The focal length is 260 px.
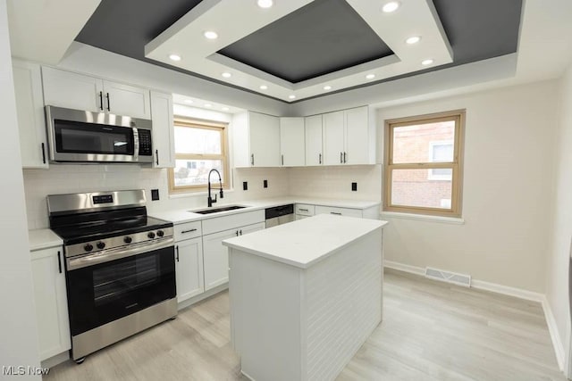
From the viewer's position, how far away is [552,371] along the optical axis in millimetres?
1779

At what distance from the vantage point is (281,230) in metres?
2.04

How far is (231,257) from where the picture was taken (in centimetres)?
175

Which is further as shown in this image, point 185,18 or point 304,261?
point 185,18

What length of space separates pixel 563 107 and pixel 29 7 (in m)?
3.92

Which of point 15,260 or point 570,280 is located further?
point 570,280

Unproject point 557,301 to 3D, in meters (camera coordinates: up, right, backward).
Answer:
(-0.92, 2.26, -2.17)

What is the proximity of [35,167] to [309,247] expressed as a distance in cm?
216

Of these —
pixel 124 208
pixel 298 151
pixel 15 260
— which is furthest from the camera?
pixel 298 151

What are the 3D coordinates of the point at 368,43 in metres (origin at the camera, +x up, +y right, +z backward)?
(1.37, 0.77, -2.42)

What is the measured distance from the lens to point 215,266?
288 cm

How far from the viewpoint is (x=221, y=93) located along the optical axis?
3.33 m

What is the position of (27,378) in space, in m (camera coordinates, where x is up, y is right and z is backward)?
(-0.95, -1.31, -1.31)

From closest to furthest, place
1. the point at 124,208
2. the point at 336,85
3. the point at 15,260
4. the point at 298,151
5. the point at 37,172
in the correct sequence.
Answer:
1. the point at 15,260
2. the point at 37,172
3. the point at 124,208
4. the point at 336,85
5. the point at 298,151

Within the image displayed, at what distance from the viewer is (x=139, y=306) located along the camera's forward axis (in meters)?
2.23

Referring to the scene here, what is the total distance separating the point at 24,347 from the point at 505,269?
13.4 ft

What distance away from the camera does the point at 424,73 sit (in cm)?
307

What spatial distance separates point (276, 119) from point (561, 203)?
3340 millimetres

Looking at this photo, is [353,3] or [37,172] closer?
[353,3]

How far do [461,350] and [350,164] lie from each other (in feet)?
7.69

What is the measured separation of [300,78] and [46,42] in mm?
2407

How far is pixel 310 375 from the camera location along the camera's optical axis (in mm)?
1487

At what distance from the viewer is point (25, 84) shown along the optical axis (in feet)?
6.33
